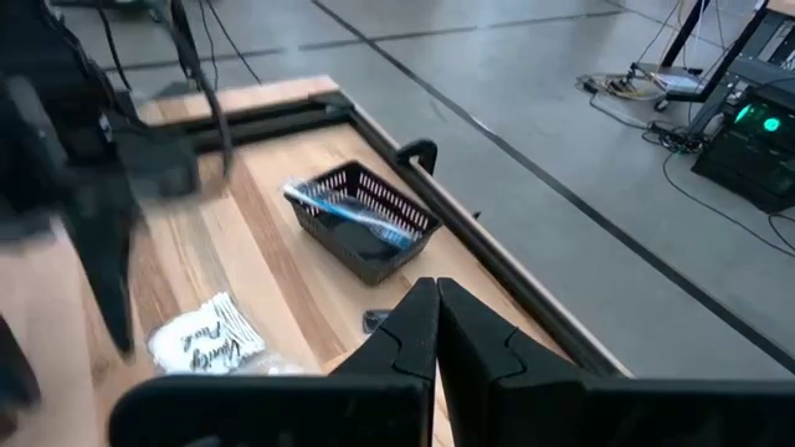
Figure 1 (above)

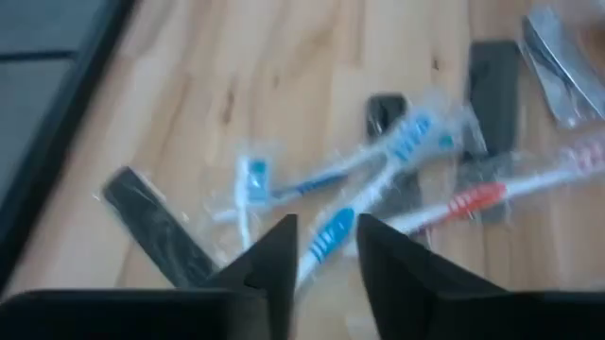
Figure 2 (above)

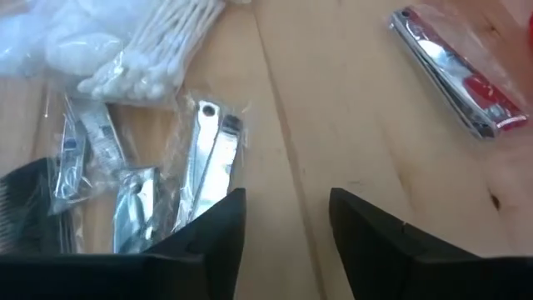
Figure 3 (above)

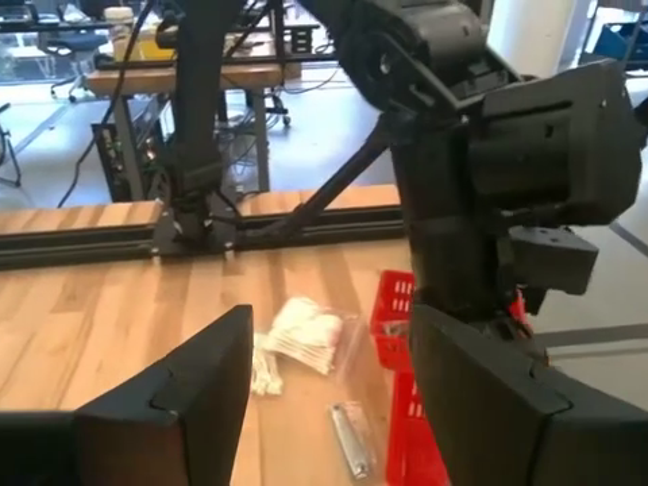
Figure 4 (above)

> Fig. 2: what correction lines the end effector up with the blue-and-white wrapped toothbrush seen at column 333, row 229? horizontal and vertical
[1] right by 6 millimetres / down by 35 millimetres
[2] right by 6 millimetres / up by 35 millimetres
1
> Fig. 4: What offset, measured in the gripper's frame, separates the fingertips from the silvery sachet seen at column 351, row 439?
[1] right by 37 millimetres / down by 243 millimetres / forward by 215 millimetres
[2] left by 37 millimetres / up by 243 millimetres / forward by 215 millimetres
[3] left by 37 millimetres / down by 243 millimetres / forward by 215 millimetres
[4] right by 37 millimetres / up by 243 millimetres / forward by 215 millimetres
1
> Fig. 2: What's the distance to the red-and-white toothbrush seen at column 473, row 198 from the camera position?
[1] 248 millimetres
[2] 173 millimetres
2
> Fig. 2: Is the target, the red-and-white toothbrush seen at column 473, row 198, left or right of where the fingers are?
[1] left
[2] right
2
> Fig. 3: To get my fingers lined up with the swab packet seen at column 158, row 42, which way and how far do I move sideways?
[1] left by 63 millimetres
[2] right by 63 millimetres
1
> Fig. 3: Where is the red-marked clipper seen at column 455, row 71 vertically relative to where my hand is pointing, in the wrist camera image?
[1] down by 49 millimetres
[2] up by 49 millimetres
2
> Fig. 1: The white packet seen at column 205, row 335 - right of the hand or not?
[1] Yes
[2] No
2
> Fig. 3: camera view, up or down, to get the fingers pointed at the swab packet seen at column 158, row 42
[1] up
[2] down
1
